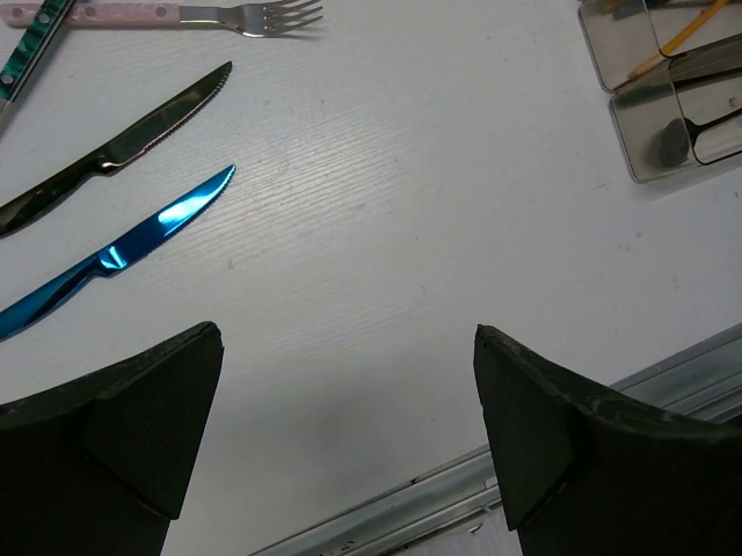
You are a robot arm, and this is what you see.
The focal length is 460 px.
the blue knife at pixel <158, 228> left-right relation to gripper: left
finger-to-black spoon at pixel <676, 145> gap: 12.4 inches
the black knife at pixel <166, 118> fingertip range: 10.0 inches
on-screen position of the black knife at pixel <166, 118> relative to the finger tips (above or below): above
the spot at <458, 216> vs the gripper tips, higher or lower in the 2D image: higher
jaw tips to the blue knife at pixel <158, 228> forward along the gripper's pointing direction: 5.9 inches
